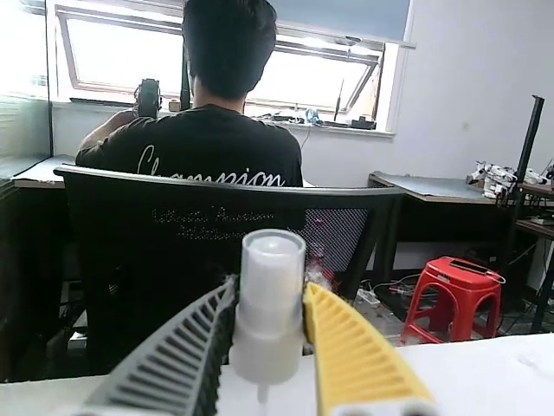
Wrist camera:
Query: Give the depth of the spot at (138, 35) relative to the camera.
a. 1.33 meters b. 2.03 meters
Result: b
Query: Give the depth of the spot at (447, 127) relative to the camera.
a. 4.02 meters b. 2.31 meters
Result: b
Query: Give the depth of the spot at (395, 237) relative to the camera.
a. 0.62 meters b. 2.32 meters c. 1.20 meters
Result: b
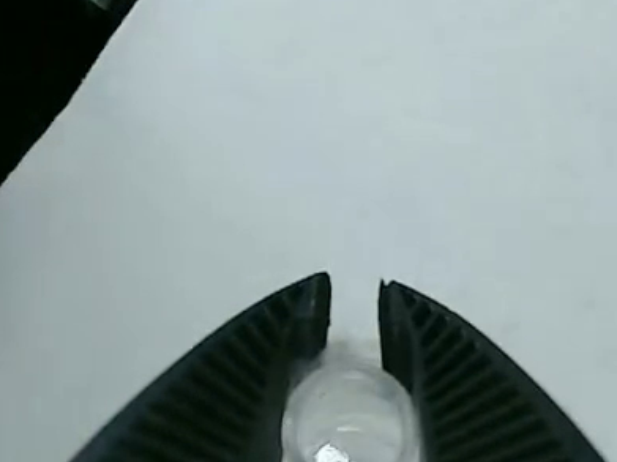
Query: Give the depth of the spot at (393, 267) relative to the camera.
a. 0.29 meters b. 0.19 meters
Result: a
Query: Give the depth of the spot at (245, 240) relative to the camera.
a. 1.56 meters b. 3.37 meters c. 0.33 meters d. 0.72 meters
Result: c
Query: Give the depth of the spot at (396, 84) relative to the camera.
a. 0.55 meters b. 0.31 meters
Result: b
